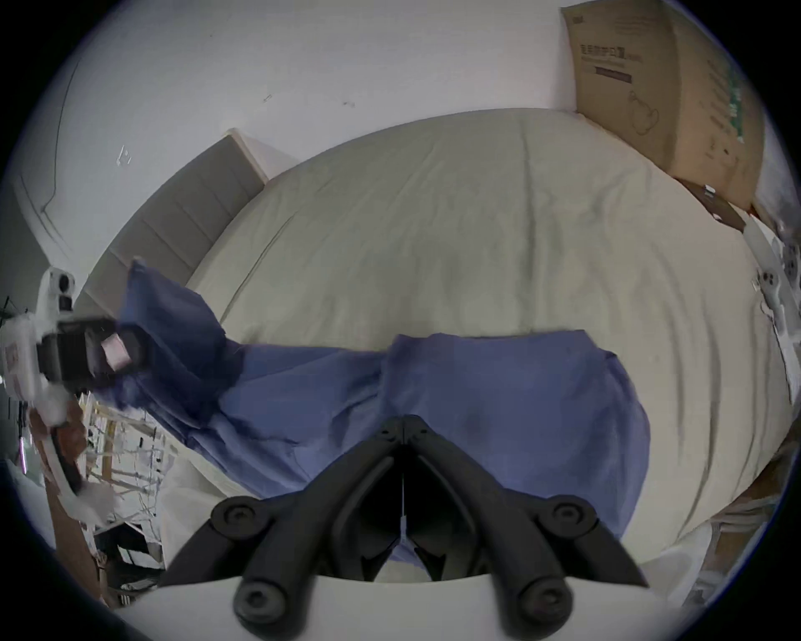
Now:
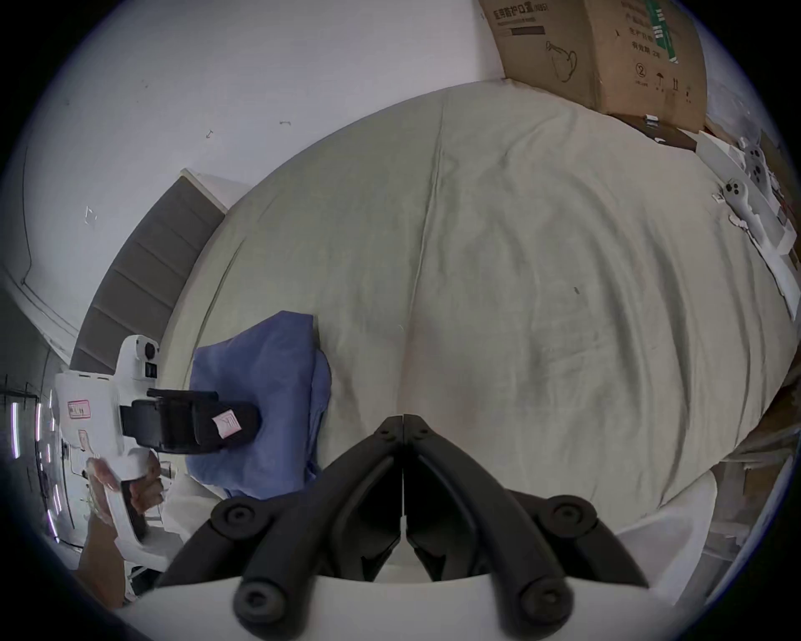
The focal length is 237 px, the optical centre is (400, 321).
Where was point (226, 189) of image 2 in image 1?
[272, 158]
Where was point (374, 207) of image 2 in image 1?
[466, 220]
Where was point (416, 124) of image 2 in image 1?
[497, 141]
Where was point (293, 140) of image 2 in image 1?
[353, 125]
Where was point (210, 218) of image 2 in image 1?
[249, 185]
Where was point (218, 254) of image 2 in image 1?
[257, 224]
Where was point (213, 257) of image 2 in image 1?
[250, 226]
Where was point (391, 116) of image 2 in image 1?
[464, 124]
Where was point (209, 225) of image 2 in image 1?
[247, 192]
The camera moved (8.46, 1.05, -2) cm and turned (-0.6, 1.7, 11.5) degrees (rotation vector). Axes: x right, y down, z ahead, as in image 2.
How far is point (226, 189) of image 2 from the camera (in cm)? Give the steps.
In image 1: (272, 158)
Lens distortion: too large to triangulate
Estimated depth ≈ 90.5 cm
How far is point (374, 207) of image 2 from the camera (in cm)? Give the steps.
In image 1: (466, 220)
Lens distortion: too large to triangulate
Estimated depth ≈ 30.1 cm
